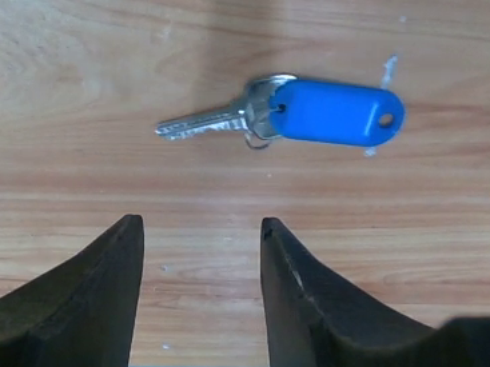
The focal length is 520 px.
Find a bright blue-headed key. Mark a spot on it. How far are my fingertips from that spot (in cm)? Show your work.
Where the fingertips would meet: at (200, 230), depth: about 14.9 cm
Bright blue-headed key: at (311, 111), depth: about 18.0 cm
Ahead = object depth - fingertip depth = 18.0 - 14.9 = 3.1 cm
Right of the fingertips: about 3.7 cm
Down from the fingertips: about -3.7 cm
Distance = sqrt(ahead^2 + right^2 + down^2) = sqrt(3.1^2 + 3.7^2 + (-3.7)^2) = 6.1 cm
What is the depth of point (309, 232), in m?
0.220
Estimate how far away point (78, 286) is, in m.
0.092
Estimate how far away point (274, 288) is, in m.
0.110
